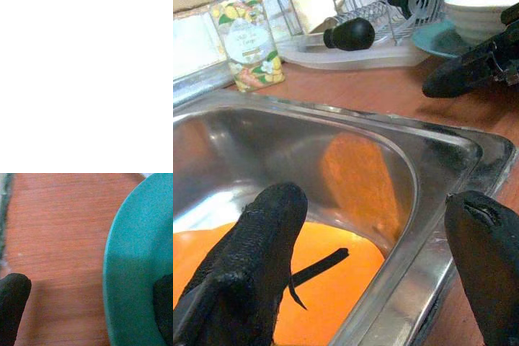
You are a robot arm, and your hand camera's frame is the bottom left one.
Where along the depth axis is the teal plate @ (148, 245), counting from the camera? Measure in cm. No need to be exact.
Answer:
11 cm or so.
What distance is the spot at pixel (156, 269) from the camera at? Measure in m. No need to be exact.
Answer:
It's 0.11 m away.
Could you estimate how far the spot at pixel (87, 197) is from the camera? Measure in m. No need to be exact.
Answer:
Roughly 0.18 m from the viewpoint.
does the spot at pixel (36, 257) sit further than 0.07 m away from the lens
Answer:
Yes.
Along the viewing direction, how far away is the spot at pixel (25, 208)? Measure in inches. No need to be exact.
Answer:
Looks like 7 in.
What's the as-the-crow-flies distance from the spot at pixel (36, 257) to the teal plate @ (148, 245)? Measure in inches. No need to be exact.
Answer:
I'd say 3 in.
